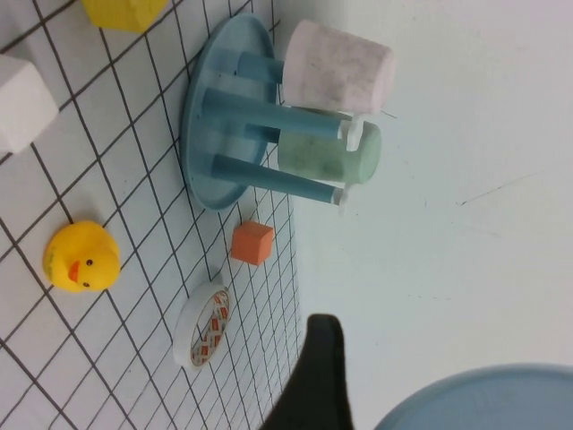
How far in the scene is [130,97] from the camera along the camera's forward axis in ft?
1.273

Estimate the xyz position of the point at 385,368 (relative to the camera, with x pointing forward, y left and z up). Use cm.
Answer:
(106.2, -18.7, -28.9)

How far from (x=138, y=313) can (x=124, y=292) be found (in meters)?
0.038

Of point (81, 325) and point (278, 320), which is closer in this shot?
point (81, 325)

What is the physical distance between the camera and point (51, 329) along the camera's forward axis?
1.214 ft

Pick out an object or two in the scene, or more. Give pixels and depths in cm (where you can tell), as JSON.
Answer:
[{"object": "orange cube", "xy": [252, 242], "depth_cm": 62.0}, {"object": "tape roll", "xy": [203, 323]}, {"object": "white block", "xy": [22, 104], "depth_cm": 26.6}, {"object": "cup", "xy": [492, 403]}]

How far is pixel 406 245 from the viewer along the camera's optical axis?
79.2 cm

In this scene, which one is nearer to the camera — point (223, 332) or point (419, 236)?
point (223, 332)

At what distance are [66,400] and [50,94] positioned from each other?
23.7 cm

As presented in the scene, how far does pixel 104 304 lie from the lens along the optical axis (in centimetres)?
42.0

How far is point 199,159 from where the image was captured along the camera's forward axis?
1.631 feet

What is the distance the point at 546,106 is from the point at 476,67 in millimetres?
81

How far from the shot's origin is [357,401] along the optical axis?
122.1cm

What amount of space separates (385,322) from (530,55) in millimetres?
545

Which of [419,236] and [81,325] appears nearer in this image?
[81,325]

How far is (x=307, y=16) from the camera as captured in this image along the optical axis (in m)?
0.595

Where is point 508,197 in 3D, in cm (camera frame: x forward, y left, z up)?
(65.8, -26.3, 2.7)

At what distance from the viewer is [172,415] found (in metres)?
0.597
